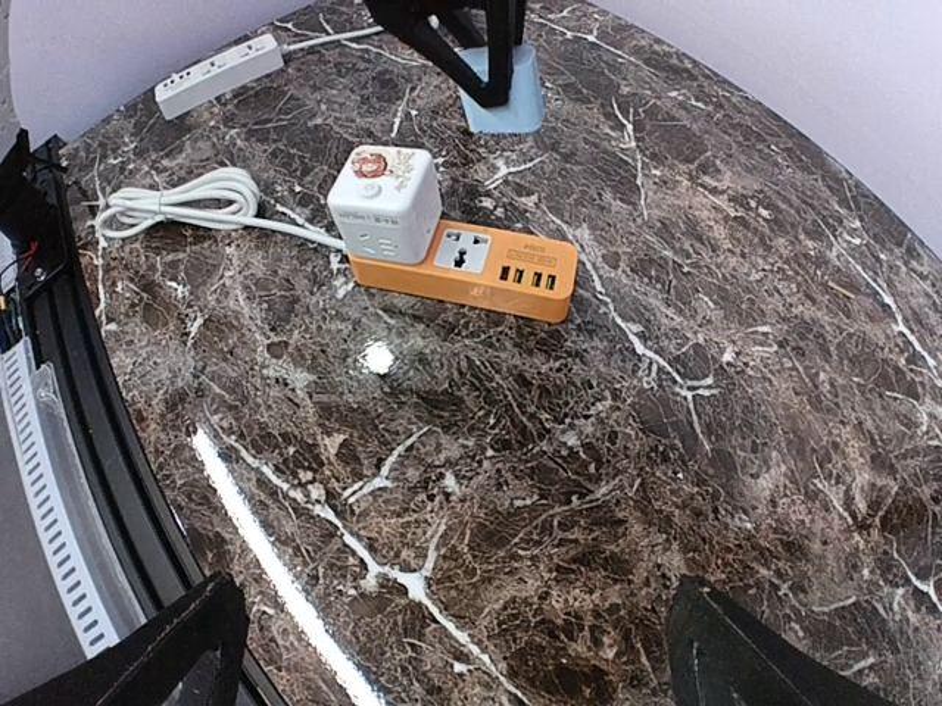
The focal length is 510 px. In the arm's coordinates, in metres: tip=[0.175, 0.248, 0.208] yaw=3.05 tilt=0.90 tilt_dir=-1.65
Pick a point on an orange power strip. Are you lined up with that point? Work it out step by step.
Orange power strip: pixel (476, 265)
Spot straight below the gripper: (467, 594)
Gap right in the image ≈ 0.008 m
Gap up in the image ≈ 0.207 m
Image right, in the arm's axes = (cos(yaw), sin(yaw)) = (cos(3.05), sin(3.05)) = (-0.996, 0.091)
Image up, in the arm's axes = (-sin(yaw), cos(yaw)) = (-0.091, -0.996)
Move = gap right · image right + gap up · image up = 0.008 · (-0.996, 0.091) + 0.207 · (-0.091, -0.996) = (-0.027, -0.205) m
Target = tip + move = (0.175, 0.248) + (-0.027, -0.205) = (0.148, 0.043) m
Length of the move = √((-0.027)² + (-0.205)²) = 0.207 m
Lined up (within 0.02 m)? 0.207 ≥ 0.02, so no
